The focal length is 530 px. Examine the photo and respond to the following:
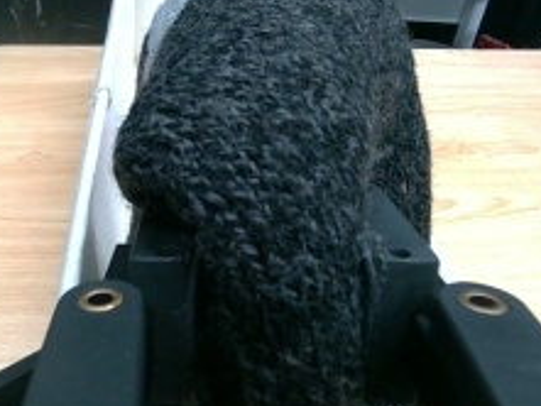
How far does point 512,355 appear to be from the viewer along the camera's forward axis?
69mm

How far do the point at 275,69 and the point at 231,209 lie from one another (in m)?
0.02

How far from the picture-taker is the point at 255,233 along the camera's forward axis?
0.239 feet

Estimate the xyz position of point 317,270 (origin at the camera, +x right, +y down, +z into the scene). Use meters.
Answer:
(0.006, 0.009, 0.075)

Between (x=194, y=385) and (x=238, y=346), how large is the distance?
0.039ft

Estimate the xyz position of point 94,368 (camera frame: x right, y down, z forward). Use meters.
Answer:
(-0.021, 0.019, 0.061)

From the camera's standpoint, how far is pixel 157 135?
0.08 m

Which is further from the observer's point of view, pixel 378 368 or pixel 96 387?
pixel 378 368

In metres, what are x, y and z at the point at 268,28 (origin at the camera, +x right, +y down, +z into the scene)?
(-0.001, -0.028, 0.085)

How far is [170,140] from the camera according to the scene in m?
0.08

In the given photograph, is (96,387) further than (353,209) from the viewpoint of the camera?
No

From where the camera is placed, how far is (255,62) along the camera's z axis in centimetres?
8.0

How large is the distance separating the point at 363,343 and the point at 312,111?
0.04m

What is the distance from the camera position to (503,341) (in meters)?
0.07

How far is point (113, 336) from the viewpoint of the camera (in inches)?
2.59

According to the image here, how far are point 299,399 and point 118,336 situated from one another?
0.03 metres

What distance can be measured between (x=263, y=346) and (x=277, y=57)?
0.04 meters

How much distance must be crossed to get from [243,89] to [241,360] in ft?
0.13

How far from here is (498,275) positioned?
0.33 metres

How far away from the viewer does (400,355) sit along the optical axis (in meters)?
0.08
